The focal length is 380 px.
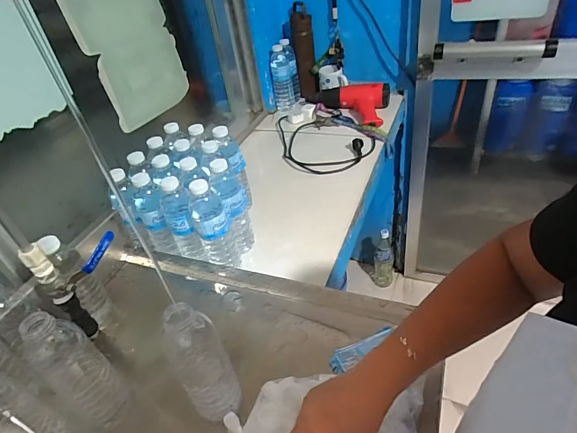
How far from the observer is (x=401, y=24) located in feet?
3.754

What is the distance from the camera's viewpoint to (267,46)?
1.166 meters

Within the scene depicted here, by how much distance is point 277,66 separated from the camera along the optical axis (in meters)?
1.183

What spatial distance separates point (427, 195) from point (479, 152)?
0.415 meters

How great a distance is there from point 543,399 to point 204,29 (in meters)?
1.256

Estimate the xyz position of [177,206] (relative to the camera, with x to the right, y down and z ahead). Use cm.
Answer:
(-20.3, -1.9, 69.5)

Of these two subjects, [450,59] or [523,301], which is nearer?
[523,301]

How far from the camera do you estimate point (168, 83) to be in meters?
0.871

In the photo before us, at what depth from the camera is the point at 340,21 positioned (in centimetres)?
116.3

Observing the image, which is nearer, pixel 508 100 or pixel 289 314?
pixel 289 314

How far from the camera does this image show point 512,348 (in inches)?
11.82

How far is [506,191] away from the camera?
202.7cm

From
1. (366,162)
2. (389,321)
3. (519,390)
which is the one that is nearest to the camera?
(519,390)

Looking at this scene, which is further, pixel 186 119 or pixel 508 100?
pixel 508 100

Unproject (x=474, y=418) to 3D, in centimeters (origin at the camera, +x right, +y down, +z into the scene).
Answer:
(15.3, 16.6, 31.3)

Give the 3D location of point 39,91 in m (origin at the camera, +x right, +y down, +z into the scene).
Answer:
(-0.404, -0.203, 0.619)

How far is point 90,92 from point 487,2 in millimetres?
999

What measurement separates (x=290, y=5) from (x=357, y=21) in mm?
217

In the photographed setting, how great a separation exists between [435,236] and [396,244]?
0.393 meters

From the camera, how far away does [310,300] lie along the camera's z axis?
622mm

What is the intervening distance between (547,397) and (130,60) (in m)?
0.833

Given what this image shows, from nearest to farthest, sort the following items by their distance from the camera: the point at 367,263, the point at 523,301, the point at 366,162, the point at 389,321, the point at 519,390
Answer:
1. the point at 519,390
2. the point at 523,301
3. the point at 389,321
4. the point at 366,162
5. the point at 367,263

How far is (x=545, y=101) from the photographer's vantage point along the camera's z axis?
74.05 inches
